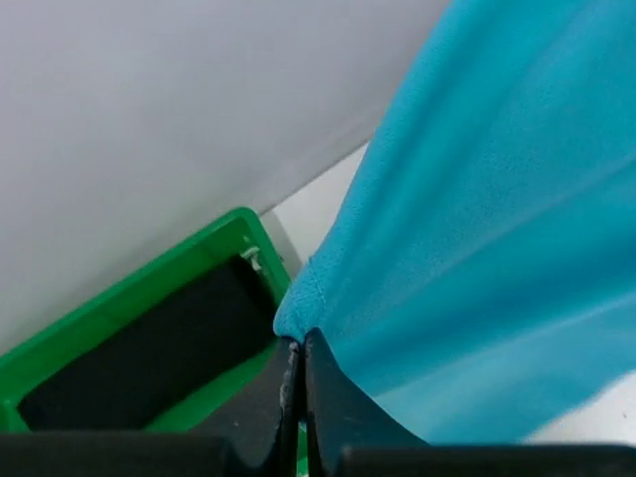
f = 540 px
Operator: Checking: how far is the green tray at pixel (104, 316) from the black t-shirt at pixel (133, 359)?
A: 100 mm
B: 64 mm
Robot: B
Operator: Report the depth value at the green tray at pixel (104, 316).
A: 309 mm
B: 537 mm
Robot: B
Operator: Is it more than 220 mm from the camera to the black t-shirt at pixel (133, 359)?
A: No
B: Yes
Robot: B
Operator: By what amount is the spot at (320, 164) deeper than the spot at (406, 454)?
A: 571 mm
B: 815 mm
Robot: A
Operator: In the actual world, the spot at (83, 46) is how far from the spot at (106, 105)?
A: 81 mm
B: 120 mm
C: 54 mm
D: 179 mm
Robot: C
